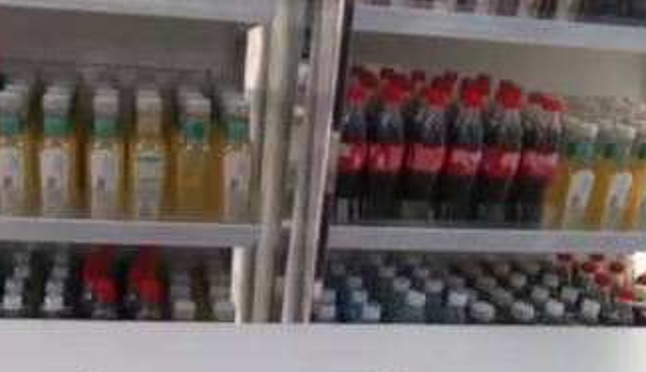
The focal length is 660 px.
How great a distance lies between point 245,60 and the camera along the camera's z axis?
1.360 m

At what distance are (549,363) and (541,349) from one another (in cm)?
2.4

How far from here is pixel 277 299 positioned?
105.2 centimetres

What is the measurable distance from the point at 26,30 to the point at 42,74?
6.31 inches

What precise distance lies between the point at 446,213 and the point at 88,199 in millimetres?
616

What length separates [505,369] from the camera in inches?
21.41

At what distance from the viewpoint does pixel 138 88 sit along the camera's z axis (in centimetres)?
110.2

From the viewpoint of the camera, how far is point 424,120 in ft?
3.785

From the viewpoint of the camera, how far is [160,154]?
102.1cm

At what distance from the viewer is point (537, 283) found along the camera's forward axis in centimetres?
140.0

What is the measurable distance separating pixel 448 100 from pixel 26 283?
0.801 m

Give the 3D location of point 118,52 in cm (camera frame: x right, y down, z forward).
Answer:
(-41.4, -27.0, 129.5)

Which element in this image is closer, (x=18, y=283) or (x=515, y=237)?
(x=18, y=283)

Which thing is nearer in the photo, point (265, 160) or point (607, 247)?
point (265, 160)

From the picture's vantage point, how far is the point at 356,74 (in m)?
1.311

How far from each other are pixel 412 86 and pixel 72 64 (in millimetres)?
653

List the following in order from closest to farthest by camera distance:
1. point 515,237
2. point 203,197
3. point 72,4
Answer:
point 72,4, point 203,197, point 515,237

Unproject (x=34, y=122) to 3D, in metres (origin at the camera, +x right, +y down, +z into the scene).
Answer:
(-0.454, -0.103, 0.983)

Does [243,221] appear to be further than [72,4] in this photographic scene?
Yes

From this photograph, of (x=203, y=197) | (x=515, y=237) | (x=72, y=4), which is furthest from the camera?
(x=515, y=237)

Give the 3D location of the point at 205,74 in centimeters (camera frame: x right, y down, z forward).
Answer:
(-24.2, -22.7, 133.7)

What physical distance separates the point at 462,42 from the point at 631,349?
3.223ft

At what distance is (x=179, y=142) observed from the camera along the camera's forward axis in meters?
1.038
